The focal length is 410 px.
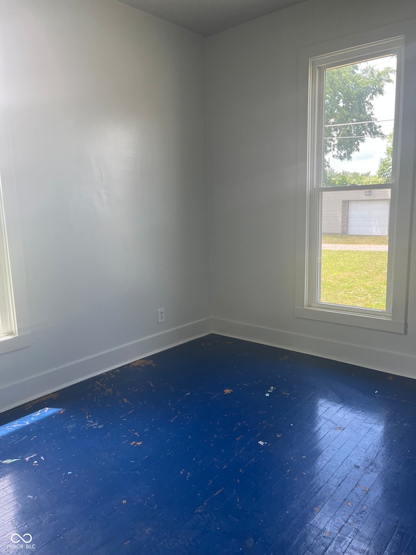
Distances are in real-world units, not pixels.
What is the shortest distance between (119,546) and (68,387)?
148 cm

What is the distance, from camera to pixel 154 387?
9.21 ft

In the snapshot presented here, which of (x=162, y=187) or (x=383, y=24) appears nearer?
(x=383, y=24)

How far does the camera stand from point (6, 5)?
2.38 meters

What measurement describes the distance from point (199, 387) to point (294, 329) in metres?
1.07

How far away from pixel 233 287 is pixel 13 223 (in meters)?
2.00

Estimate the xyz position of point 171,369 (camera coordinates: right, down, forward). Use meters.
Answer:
(-0.28, 0.69, 3.12)

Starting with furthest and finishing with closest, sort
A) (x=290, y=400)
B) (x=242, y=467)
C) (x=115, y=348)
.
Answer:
(x=115, y=348)
(x=290, y=400)
(x=242, y=467)

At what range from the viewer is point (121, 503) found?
1.73 m

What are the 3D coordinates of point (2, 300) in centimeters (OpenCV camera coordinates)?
(-127, 14, 255)

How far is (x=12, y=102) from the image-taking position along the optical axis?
8.05ft

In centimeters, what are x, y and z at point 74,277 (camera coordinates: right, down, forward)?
(-93, 0, 286)

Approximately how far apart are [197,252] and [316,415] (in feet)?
6.30

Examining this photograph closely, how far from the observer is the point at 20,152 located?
8.25 feet

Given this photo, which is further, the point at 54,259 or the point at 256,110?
the point at 256,110

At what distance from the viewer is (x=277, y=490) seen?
1786 millimetres

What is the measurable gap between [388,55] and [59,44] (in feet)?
7.14

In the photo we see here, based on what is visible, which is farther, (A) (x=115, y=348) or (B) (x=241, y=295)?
(B) (x=241, y=295)

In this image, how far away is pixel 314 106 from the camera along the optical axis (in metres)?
3.13

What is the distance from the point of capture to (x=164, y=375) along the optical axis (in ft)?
9.86

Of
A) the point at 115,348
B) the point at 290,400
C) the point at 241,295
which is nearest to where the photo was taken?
the point at 290,400

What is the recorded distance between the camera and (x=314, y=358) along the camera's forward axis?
3256 mm

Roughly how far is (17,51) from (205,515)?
2683mm
